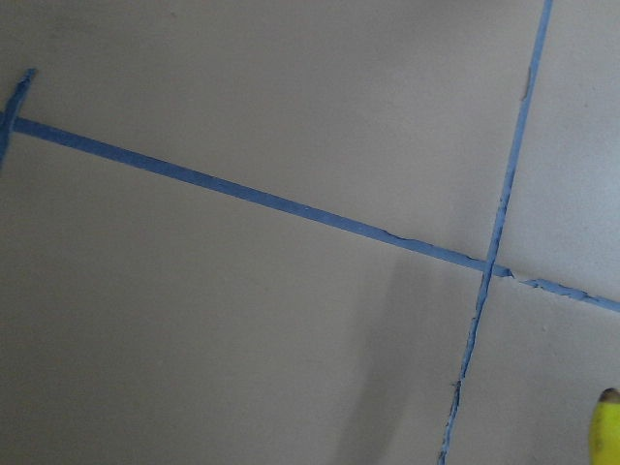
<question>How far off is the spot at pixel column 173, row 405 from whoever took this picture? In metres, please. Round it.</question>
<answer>0.33 m</answer>
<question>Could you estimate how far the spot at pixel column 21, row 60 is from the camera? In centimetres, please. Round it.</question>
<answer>30 cm</answer>
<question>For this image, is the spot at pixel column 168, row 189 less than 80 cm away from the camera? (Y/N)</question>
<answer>Y</answer>
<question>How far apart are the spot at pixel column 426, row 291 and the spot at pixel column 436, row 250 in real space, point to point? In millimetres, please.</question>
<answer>37 mm</answer>
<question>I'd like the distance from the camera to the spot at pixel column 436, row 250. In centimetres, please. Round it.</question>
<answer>40 cm</answer>
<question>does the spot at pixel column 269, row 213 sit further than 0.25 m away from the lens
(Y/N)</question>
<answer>Y</answer>
